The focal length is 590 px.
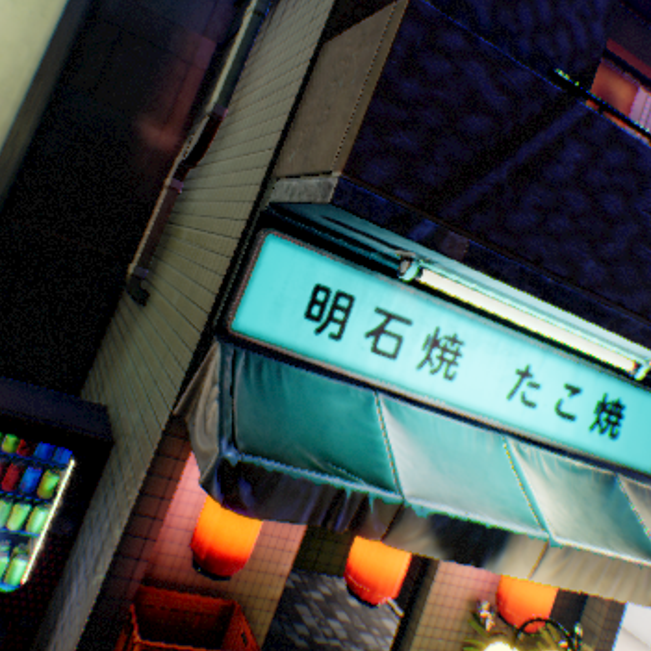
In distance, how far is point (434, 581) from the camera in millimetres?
6145

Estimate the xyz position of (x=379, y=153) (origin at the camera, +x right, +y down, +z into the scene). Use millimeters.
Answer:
(284, -930, 3072)

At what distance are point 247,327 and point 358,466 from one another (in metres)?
1.16

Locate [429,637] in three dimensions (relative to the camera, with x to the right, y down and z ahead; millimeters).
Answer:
(959, 2862, 6236)

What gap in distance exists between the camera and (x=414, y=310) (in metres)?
4.56

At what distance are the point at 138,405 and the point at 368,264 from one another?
87.5 inches

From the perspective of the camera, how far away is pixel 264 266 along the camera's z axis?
4.00 metres

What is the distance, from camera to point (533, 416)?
17.2 ft

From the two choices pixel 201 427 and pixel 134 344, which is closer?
pixel 201 427

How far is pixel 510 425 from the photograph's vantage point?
513 centimetres

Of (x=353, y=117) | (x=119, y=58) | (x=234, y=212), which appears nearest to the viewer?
(x=353, y=117)

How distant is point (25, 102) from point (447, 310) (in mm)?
4010

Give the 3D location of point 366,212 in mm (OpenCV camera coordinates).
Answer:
(215, -621, 3135)

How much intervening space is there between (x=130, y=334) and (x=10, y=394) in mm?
1622

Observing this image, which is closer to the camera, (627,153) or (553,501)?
(627,153)

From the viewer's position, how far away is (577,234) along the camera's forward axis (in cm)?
374

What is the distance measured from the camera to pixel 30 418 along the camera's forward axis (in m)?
4.56

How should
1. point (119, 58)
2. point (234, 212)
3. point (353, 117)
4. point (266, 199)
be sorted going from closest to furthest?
point (353, 117), point (266, 199), point (234, 212), point (119, 58)

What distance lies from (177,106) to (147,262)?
9.26 ft

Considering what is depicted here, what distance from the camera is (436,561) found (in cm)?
615

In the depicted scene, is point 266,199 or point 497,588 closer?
point 266,199

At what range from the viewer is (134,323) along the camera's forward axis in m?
6.38

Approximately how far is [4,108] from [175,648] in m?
4.35
